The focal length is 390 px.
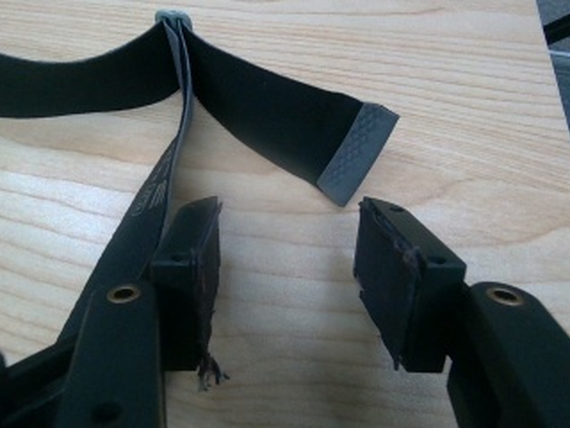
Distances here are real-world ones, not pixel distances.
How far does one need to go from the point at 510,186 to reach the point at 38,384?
5.59 inches

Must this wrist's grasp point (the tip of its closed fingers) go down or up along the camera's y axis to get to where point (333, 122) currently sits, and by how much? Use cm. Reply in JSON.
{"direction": "up", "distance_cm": 3.4}

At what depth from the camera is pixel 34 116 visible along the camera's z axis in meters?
0.134

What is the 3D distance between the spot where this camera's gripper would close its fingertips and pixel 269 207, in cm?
1.4

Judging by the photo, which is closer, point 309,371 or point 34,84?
point 309,371

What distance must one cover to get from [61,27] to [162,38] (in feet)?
0.250

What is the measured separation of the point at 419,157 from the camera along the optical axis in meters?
0.139

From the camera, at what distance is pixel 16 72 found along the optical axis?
0.121 m

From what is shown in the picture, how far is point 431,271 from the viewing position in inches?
2.73

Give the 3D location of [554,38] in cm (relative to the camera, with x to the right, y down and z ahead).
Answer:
(71.7, -47.0, 109.7)

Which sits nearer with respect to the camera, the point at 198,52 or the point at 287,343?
the point at 287,343

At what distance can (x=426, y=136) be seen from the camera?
0.472 ft

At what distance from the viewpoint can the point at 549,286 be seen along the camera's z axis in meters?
0.118

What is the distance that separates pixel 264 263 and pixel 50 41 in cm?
13.6

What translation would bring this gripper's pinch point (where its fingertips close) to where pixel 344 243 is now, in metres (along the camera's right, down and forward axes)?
(0.019, 0.002, 0.006)

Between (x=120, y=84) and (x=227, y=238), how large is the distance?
0.221ft

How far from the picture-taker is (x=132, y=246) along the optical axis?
3.20 inches

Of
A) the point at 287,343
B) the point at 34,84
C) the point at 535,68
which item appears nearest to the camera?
the point at 287,343

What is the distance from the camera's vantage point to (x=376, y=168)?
135 mm

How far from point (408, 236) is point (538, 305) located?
0.023 m

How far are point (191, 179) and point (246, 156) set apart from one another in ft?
0.068

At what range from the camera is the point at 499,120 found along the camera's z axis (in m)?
0.150

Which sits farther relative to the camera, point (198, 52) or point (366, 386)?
point (198, 52)

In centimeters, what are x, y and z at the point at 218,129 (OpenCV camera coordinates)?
(-2.4, -3.1, 13.9)

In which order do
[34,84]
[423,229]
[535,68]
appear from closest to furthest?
[423,229]
[34,84]
[535,68]

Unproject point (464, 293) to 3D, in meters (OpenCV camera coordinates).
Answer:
(0.031, 0.014, 0.071)

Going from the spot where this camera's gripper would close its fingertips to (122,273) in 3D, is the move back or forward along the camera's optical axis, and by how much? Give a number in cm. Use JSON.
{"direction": "back", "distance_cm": 3.7}
